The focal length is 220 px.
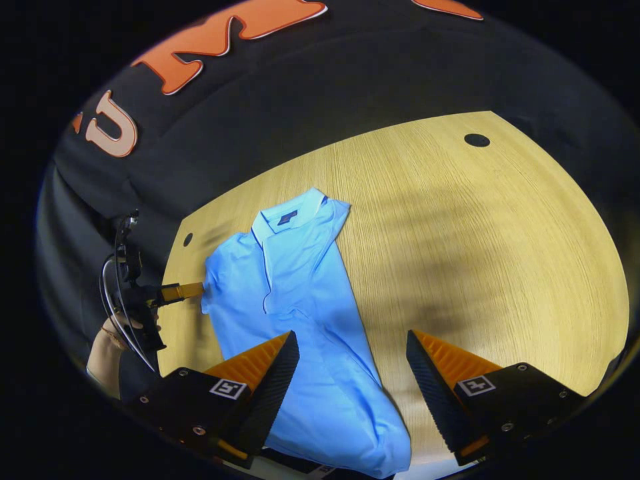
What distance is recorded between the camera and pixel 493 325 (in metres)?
0.152

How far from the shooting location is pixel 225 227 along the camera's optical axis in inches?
20.66

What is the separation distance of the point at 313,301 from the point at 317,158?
1.274ft

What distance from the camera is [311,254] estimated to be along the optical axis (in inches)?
12.44

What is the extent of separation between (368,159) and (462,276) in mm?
316

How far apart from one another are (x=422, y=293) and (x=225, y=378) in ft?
0.714

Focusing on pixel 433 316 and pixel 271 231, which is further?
pixel 271 231

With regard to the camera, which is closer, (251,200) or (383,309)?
(383,309)

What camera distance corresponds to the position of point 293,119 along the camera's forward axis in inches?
16.06

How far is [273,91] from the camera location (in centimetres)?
32.2

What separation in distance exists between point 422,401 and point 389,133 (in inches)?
21.92

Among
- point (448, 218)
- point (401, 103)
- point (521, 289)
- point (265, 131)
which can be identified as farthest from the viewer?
point (265, 131)

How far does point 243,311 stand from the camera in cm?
33.7

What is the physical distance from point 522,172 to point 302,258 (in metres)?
0.405

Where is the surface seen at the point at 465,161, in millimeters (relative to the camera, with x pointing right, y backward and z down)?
(244, -283, -158)

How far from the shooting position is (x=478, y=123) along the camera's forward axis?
0.317 meters

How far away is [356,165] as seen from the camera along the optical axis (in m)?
0.406

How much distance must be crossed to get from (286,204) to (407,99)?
384 millimetres

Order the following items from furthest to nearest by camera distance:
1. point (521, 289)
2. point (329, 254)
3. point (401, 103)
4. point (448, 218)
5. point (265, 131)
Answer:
point (265, 131) > point (401, 103) > point (329, 254) > point (448, 218) > point (521, 289)

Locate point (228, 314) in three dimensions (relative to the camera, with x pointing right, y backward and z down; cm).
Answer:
(-17.5, -35.0, 15.3)

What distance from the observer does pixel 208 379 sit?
2.68 inches

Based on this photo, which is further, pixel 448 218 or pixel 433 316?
pixel 448 218

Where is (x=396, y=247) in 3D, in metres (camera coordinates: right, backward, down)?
(0.100, -0.267, 0.011)
